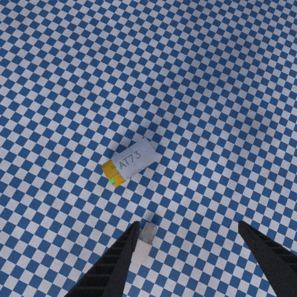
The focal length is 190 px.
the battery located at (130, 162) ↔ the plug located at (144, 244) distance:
0.08 m
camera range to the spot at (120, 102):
0.21 m
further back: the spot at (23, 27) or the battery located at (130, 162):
The spot at (23, 27)
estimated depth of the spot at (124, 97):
0.21 m
